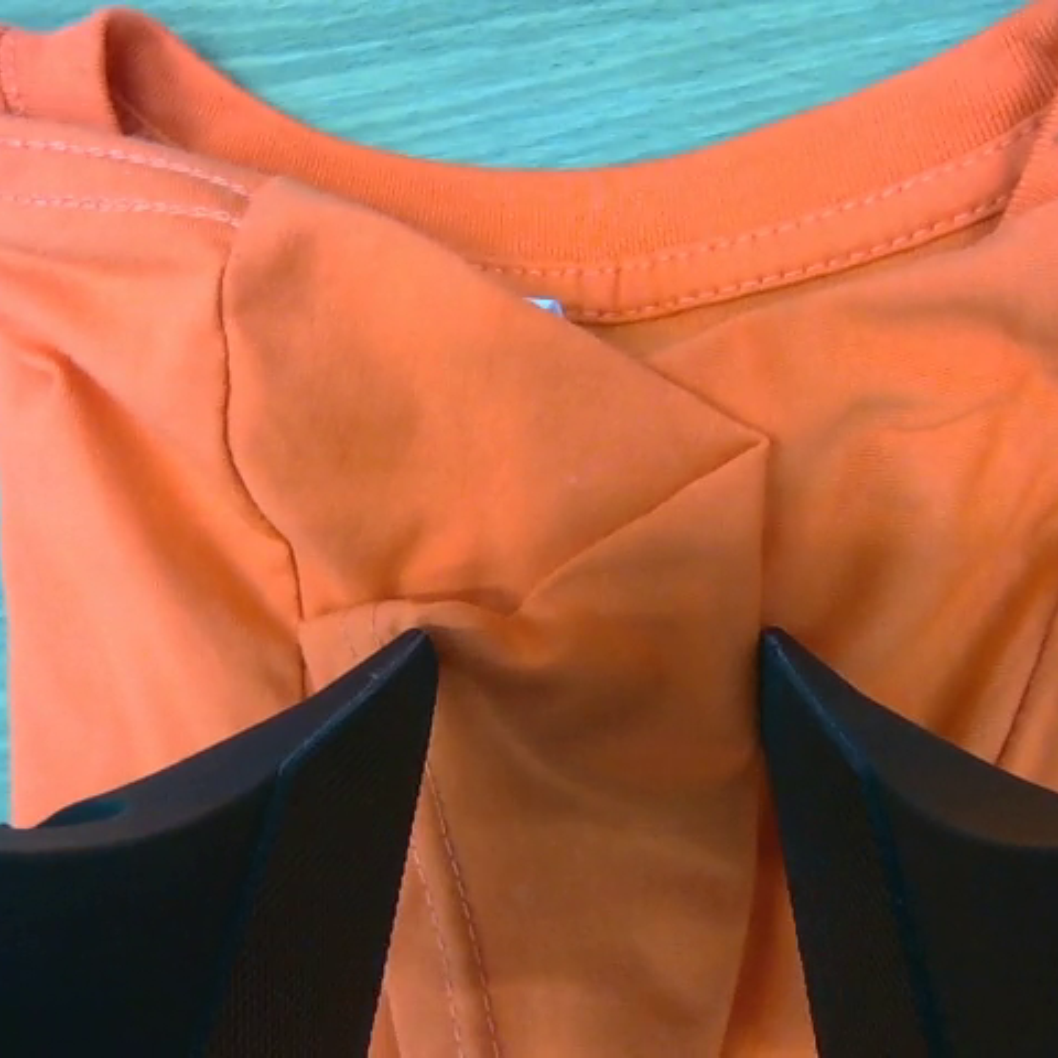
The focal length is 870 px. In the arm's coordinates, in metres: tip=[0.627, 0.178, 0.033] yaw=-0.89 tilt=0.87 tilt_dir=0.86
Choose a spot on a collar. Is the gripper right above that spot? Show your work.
Collar: pixel (642, 210)
Going straight down, the gripper lands at: (590, 648)
Offset right in the picture ≈ 0.009 m
Offset up in the picture ≈ 0.075 m
Picture right, in the arm's axes = (cos(yaw), sin(yaw)) = (cos(-0.89), sin(-0.89)) = (0.629, -0.777)
Picture up, in the arm's axes = (-sin(yaw), cos(yaw)) = (0.777, 0.629)
Move = offset right × picture right + offset up × picture up = 0.009 × (0.629, -0.777) + 0.075 × (0.777, 0.629) = (0.064, 0.040) m
Target = tip + move = (0.627, 0.178) + (0.064, 0.040) = (0.691, 0.218) m
Distance to move = √(0.064² + 0.040²) = 0.075 m
Lined up (within 0.02 m)? 0.075 ≥ 0.02, so no
